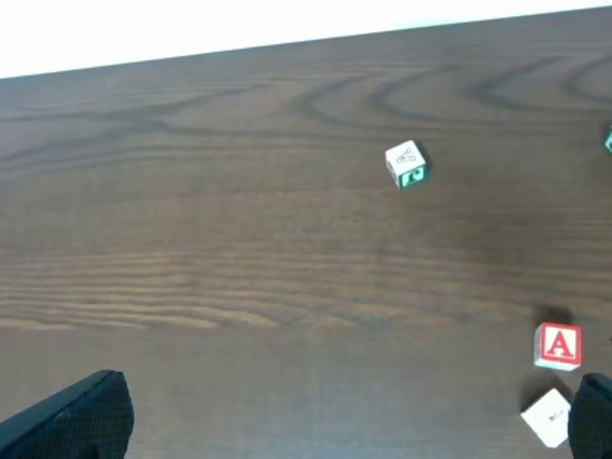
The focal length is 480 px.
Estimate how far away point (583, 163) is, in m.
0.46
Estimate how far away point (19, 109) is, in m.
0.63
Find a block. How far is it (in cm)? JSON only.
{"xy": [556, 343], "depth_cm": 37.2}
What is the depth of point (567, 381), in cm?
38.7
